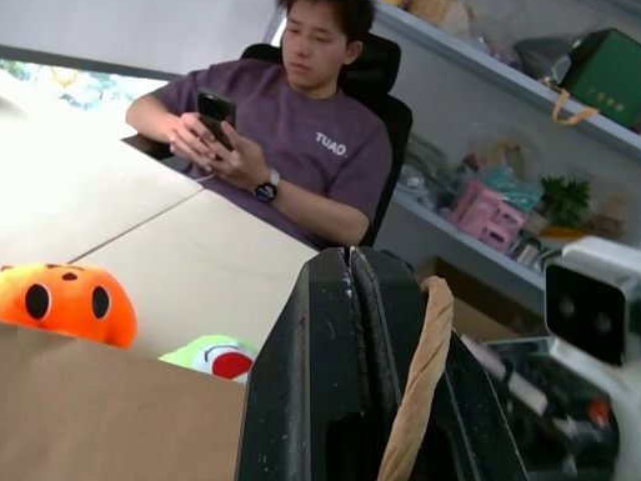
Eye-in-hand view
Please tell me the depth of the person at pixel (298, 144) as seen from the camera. The depth is 1.082 m.
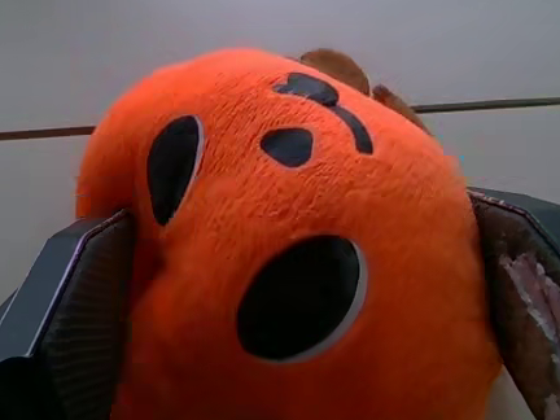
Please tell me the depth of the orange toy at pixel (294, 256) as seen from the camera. The depth is 0.079 m.
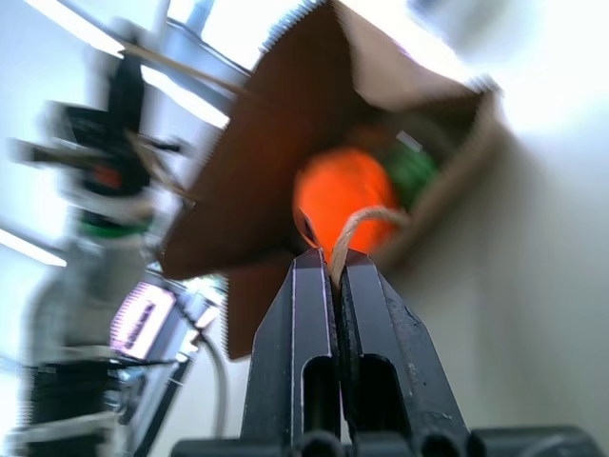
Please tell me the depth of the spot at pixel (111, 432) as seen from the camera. The depth is 0.285 m.
